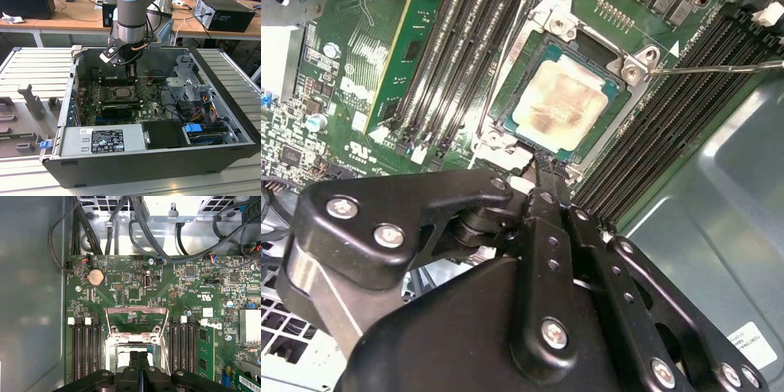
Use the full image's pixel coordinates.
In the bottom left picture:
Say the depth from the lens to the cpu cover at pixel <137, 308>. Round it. The cpu cover at pixel <137, 308> appears at a camera distance of 0.20 meters.
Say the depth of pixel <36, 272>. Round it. Pixel <36, 272> appears at a camera distance of 0.15 meters.
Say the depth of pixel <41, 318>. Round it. Pixel <41, 318> appears at a camera distance of 0.16 meters.
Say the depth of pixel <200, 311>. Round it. Pixel <200, 311> appears at a camera distance of 0.21 meters.
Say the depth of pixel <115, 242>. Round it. Pixel <115, 242> appears at a camera distance of 0.23 meters.
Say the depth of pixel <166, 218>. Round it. Pixel <166, 218> appears at a camera distance of 0.14 meters.
